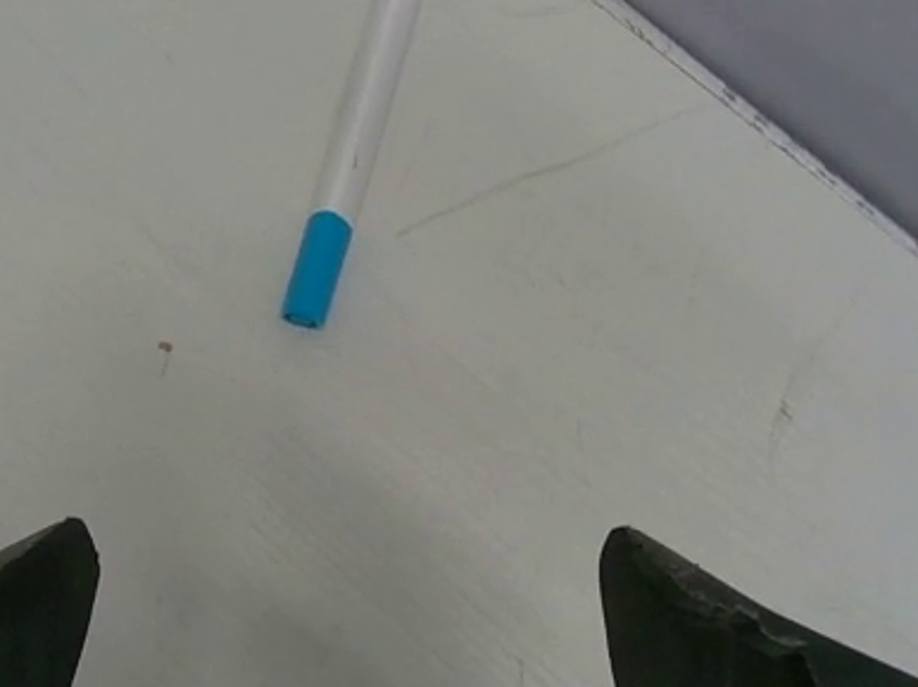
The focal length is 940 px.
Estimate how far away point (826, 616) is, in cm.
25.3
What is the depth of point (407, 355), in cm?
25.9
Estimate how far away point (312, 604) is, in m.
0.244
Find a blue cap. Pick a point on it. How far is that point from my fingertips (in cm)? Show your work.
Where the fingertips would meet: pixel (344, 547), depth ≈ 14.9 cm
Blue cap: pixel (327, 234), depth ≈ 25.5 cm
Forward = object depth - fingertip depth = 25.5 - 14.9 = 10.6 cm
Right of the fingertips ≈ -0.9 cm
Down from the fingertips ≈ -7.4 cm
Total distance = sqrt(forward^2 + right^2 + down^2) = sqrt(10.6^2 + (-0.9)^2 + (-7.4)^2) = 13.0 cm
